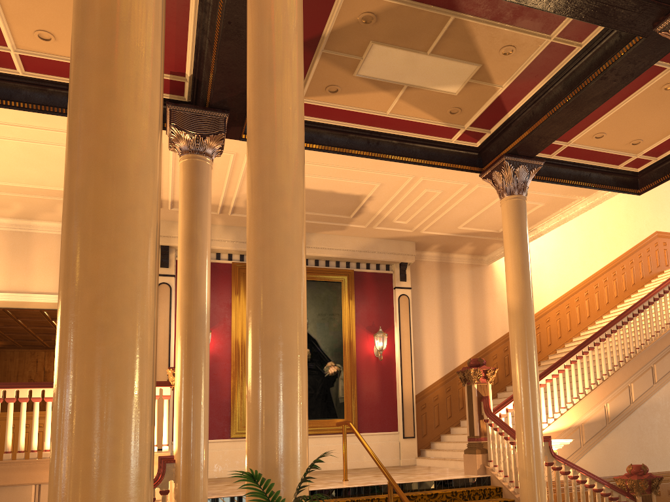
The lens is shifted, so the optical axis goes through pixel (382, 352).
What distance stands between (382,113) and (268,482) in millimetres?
5965

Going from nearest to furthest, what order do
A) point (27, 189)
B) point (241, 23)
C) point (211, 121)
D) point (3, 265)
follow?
1. point (241, 23)
2. point (211, 121)
3. point (27, 189)
4. point (3, 265)

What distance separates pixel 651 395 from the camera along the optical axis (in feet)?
32.8

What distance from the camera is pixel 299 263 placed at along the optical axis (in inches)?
130

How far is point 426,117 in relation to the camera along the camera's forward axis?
7.31 metres

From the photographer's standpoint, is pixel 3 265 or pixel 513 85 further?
pixel 3 265

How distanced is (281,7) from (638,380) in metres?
8.67

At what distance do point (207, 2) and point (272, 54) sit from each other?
242 cm

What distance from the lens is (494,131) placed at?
7.69m

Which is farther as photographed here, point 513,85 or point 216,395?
point 216,395

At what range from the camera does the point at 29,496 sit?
6507mm

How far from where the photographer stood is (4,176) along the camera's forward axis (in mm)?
8613

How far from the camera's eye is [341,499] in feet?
24.4

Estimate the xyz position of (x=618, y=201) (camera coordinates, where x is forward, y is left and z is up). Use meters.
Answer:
(15.51, -6.46, 4.11)

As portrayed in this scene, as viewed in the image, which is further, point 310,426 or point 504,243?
point 310,426

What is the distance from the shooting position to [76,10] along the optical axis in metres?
2.30

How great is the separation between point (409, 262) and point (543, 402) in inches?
183

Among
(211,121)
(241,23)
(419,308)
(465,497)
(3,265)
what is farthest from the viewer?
(419,308)

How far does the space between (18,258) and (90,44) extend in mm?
9597

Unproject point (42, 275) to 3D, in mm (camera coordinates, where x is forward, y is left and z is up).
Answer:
(10295, 6130, 1390)

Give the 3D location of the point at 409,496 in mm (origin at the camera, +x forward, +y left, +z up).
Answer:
(7538, -426, -1913)

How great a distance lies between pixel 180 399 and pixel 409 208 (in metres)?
6.13

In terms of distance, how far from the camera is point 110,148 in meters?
2.19
